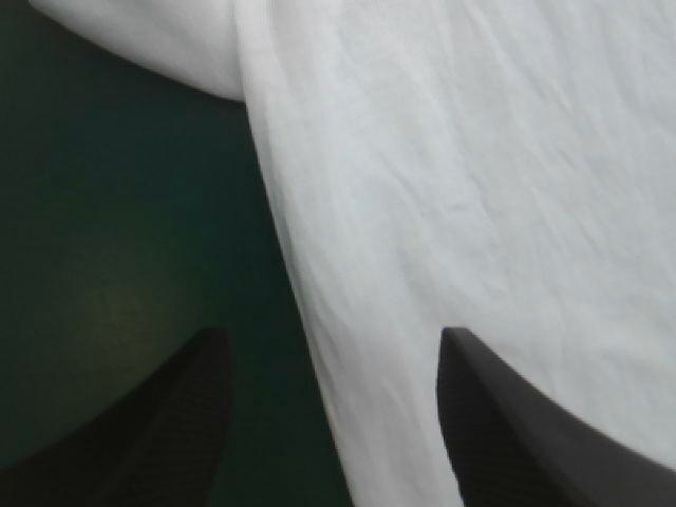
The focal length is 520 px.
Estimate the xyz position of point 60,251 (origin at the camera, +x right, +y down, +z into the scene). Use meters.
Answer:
(-0.083, 0.007, 0.161)

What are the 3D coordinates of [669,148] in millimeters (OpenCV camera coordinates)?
(100, -24, 158)

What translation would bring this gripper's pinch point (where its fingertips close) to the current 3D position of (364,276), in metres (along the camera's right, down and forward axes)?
(0.008, -0.017, 0.040)

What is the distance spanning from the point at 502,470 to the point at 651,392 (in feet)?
0.370

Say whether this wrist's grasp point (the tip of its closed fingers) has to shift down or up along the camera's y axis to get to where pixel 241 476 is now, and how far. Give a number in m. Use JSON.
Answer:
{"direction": "down", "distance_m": 0.050}

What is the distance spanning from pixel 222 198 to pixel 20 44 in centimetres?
7.2

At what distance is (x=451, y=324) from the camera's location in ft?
0.543

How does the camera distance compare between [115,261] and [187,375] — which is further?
[115,261]

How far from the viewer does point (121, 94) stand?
0.155 meters

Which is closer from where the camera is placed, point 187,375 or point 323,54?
point 187,375

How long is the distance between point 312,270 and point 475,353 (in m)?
0.066

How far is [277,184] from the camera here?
155 millimetres

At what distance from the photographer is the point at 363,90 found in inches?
6.20

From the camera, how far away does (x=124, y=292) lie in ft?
0.535

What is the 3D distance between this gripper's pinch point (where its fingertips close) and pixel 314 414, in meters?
0.058

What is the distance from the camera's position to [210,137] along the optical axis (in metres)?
0.158

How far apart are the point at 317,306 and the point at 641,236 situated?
10.2cm

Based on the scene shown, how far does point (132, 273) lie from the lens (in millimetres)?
162

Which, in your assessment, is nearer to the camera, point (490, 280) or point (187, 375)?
point (187, 375)

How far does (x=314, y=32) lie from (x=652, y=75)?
0.328 feet

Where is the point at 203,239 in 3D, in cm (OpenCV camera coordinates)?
(-4.0, 0.4, 16.1)

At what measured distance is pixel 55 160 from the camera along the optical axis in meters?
0.158

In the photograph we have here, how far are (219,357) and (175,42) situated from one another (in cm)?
9.5

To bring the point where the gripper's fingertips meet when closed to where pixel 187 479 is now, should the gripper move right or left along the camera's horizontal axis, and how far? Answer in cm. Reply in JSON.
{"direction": "left", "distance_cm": 2.7}

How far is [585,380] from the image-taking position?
0.550ft
